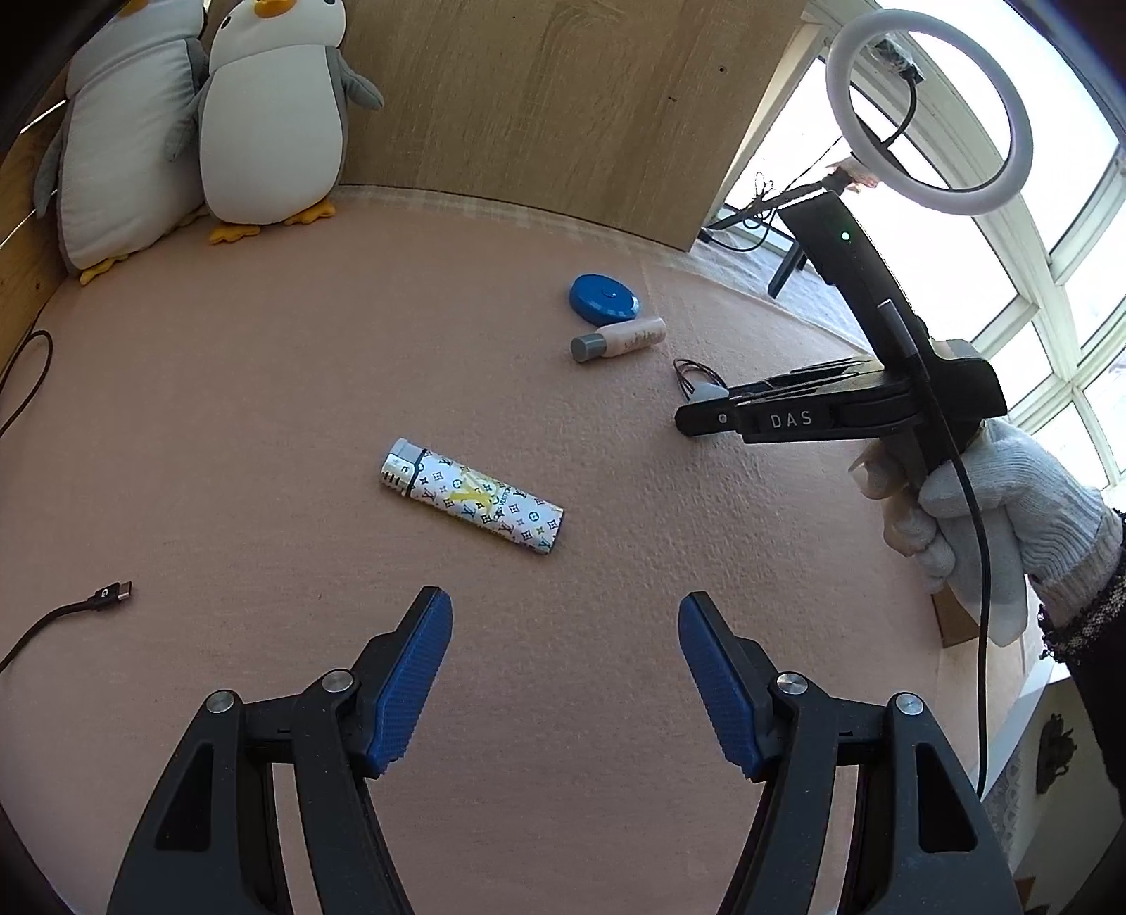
Prompt: If a depth cutoff kept only the closer of the patterned lighter and the blue round lid, would the patterned lighter be kept?
Options: no | yes
Response: yes

Prompt: If this scene were split into depth-ordered layers for compositing, would the layer for the blue round lid sit above the layer for the patterned lighter?
Options: no | yes
Response: no

Prompt: To set a cup at the far right of the pair in the image, next to which object should it go, the patterned lighter or the blue round lid?
Options: the patterned lighter | the blue round lid
Response: the blue round lid

Prompt: Suppose the gripper picks items starting from the bottom of the frame and working up. Which of the blue round lid or the patterned lighter does it pick second?
Options: the blue round lid | the patterned lighter
Response: the blue round lid

Prompt: To move the view from the patterned lighter over to the blue round lid, should the camera pan right or left?
Options: right | left
Response: right

Prompt: Scanning upward from the bottom edge of the image, which of the patterned lighter or the blue round lid do you hit last?
Options: the blue round lid | the patterned lighter
Response: the blue round lid

